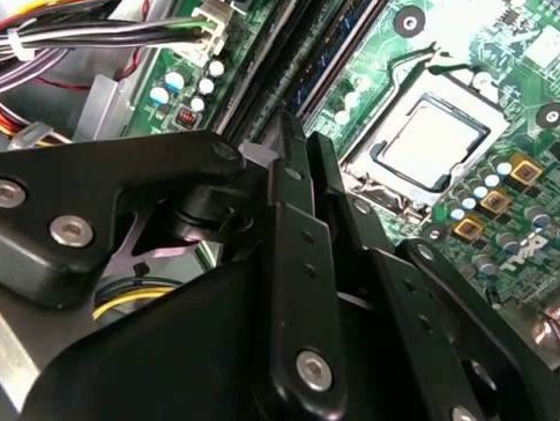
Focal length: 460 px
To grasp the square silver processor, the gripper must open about 6 centimeters.
